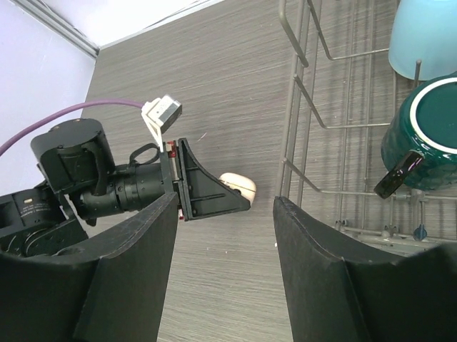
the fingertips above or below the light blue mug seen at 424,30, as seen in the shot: below
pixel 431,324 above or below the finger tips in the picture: below
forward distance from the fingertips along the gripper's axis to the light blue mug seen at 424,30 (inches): 7.6
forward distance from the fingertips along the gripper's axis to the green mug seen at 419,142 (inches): 3.3
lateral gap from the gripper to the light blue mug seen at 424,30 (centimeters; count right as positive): +18.9
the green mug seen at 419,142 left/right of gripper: right
